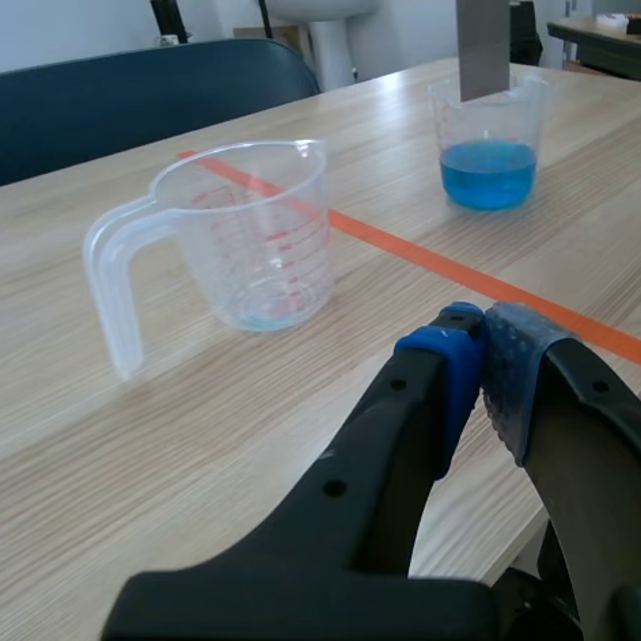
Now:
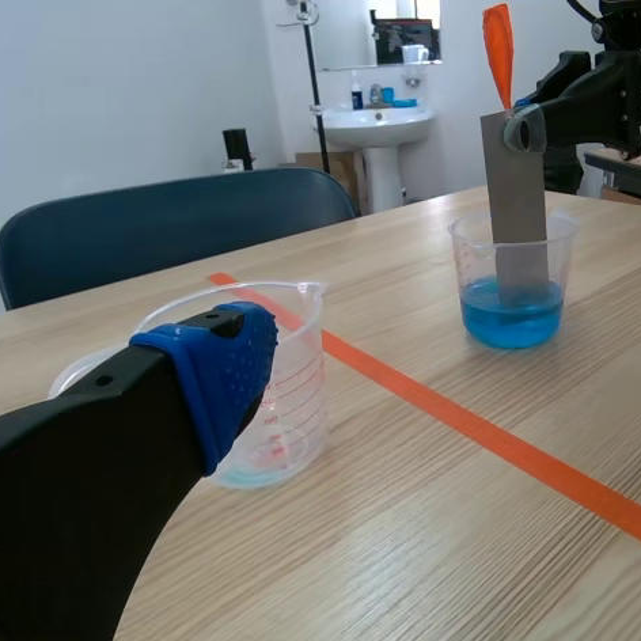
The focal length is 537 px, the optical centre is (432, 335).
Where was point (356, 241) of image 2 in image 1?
[324, 116]
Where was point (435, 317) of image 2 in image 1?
[414, 184]
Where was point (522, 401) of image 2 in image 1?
[503, 252]
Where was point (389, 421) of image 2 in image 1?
[385, 273]
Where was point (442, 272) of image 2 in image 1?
[414, 144]
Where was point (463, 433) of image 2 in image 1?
[453, 280]
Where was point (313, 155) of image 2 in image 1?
[254, 30]
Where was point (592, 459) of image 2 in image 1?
[567, 295]
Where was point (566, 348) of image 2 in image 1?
[540, 207]
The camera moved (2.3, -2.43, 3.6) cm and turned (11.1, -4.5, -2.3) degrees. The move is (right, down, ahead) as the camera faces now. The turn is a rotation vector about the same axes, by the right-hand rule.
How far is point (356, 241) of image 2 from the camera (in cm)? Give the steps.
Match in image 1: (324, 116)
Lens distortion: small
With the camera's turn undone = (324, 116) rotated by (-11.1, 4.5, 2.3) degrees = (378, 229)
Shift in x = 378 - 356 = 22 px
Pixels from centre = 378 - 432 = -54 px
Depth = (focal length * move right - pixels from centre * move ahead) / shift = (537 * 2.3 - (-54) * 3.6) / 22 = (1235.1 - (-194.4)) / 22 = 1429.5 / 22 = 65.0 cm
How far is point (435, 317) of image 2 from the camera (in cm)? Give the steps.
Match in image 1: (414, 184)
Lens distortion: small
With the camera's turn undone = (414, 184) rotated by (-11.1, 4.5, 2.3) degrees = (460, 292)
Shift in x = 460 - 435 = 25 px
Pixels from centre = 460 - 432 = 28 px
Depth = (focal length * move right - pixels from centre * move ahead) / shift = (537 * 2.3 - 28 * 3.6) / 25 = (1235.1 - 100.8) / 25 = 1134.3 / 25 = 45.4 cm
